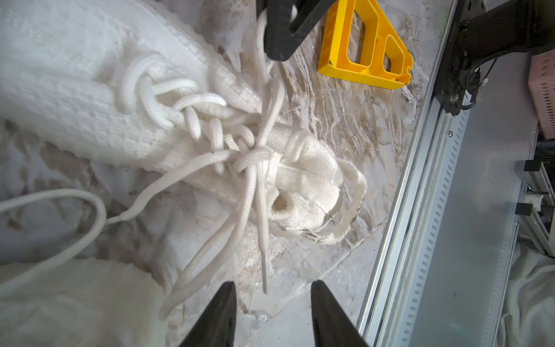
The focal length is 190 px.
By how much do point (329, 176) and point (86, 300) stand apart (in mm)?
136

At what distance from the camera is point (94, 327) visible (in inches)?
3.40

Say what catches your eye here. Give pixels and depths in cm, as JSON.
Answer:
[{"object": "metal rail", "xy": [420, 210], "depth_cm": 29.2}]

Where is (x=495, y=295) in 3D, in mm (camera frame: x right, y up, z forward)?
(546, -264, 476)

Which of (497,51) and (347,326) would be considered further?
(497,51)

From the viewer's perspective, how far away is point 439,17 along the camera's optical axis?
291 mm

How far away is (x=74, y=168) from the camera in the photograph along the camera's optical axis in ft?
0.371

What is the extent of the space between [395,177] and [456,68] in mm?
205

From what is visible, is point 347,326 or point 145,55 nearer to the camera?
point 347,326

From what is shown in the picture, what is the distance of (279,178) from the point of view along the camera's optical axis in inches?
4.12

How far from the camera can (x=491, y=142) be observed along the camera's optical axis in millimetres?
411

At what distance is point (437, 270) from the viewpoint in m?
0.326

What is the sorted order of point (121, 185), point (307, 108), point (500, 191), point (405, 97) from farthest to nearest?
point (500, 191) > point (405, 97) > point (307, 108) > point (121, 185)

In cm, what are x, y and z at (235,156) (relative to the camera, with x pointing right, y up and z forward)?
(-1.7, 1.0, 8.7)

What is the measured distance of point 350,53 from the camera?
21.0cm

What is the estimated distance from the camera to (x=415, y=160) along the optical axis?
281 millimetres

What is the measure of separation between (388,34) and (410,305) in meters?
0.344

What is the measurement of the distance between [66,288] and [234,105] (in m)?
0.121
